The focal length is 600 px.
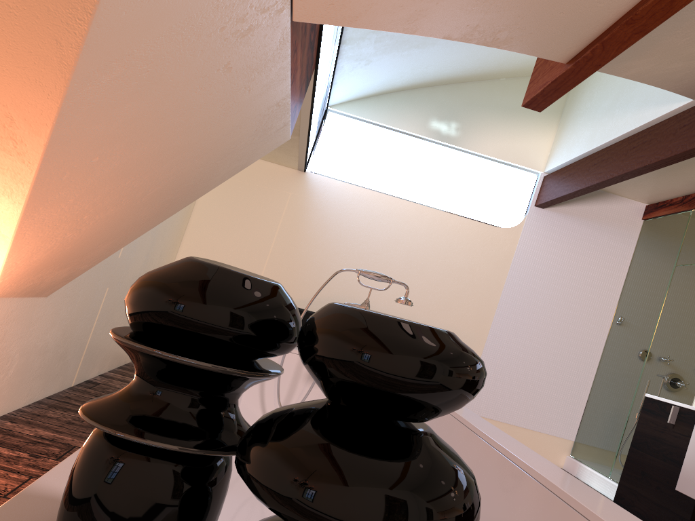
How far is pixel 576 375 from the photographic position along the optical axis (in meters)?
5.44

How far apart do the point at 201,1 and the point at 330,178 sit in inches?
160

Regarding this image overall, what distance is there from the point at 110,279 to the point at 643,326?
13.5 feet

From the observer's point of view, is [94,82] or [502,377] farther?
[502,377]

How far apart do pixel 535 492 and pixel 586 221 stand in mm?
4815

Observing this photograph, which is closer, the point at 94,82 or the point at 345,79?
the point at 94,82

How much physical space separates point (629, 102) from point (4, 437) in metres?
4.28

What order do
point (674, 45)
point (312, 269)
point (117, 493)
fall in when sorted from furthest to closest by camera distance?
1. point (312, 269)
2. point (674, 45)
3. point (117, 493)

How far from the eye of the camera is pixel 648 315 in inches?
195

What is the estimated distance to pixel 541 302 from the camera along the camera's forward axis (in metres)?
5.41

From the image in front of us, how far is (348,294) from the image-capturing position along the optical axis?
5.26 meters

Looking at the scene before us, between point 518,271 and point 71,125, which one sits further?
point 518,271

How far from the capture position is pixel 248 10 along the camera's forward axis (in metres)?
1.43

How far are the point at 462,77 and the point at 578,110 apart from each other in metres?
1.03

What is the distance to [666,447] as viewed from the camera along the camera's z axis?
2.14 meters

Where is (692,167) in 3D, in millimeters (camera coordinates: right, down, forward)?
(2531, -856, 4410)

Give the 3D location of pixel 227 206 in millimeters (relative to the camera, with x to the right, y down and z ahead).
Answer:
(-1033, -672, 5184)

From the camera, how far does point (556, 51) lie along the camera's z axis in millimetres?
2361

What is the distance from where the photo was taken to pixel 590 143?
15.3 feet

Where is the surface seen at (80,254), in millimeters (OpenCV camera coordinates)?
(-1063, -121, 2395)

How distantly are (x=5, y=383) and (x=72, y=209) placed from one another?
114cm

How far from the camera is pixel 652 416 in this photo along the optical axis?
2263 mm

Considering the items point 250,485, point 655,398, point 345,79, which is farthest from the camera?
point 345,79
